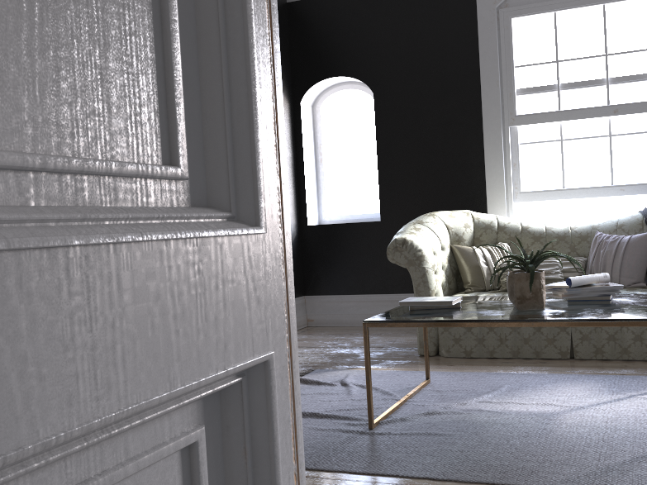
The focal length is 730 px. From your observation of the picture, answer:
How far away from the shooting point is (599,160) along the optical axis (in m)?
6.61

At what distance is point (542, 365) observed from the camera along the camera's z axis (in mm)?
5052

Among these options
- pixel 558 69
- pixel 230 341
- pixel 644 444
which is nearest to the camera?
pixel 230 341

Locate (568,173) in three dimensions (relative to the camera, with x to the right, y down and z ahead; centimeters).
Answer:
(228, -65, 672)

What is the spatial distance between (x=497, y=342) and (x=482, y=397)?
1.28 m

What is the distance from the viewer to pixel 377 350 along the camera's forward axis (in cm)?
608

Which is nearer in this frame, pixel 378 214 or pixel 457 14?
pixel 457 14

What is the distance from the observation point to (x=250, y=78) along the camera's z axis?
940 mm

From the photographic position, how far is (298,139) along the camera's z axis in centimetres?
786

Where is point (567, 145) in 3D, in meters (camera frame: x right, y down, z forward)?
(2.26, -0.90, 6.72)

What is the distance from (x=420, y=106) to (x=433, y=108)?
14cm

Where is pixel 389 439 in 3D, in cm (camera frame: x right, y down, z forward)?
(32, 95, 354)

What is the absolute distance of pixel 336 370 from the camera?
5316mm

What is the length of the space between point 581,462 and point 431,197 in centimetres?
450

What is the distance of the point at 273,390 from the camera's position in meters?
0.95

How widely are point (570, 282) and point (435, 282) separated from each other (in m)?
1.86

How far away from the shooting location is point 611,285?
3.92m

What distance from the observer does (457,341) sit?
5.55 metres

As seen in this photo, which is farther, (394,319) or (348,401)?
(348,401)

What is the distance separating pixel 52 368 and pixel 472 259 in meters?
5.61

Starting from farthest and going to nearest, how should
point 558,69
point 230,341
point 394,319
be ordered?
point 558,69 > point 394,319 > point 230,341

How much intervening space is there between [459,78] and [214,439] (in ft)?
21.8
